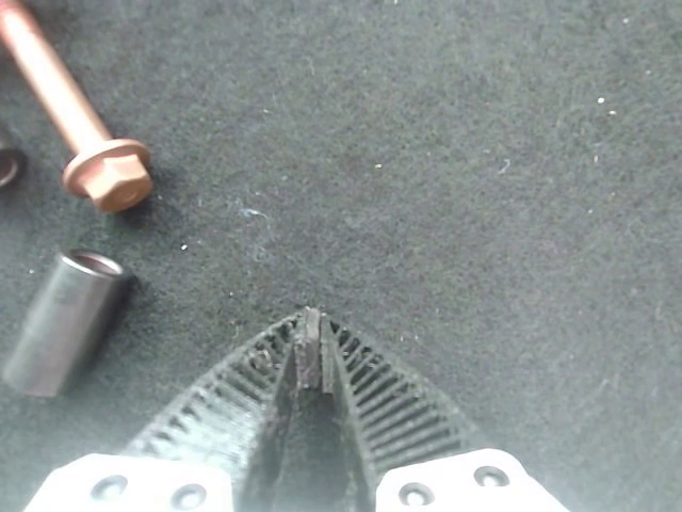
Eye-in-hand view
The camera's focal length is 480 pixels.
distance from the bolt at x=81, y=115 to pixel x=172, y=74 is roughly 24 millimetres
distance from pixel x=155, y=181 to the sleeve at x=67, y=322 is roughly 40 millimetres
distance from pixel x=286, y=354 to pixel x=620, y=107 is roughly 101 millimetres
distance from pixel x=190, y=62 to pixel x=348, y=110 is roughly 43 millimetres
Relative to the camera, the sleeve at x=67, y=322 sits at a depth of 117 millimetres.
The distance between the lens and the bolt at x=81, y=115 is 117 millimetres.
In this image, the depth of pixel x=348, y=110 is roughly 120 millimetres.
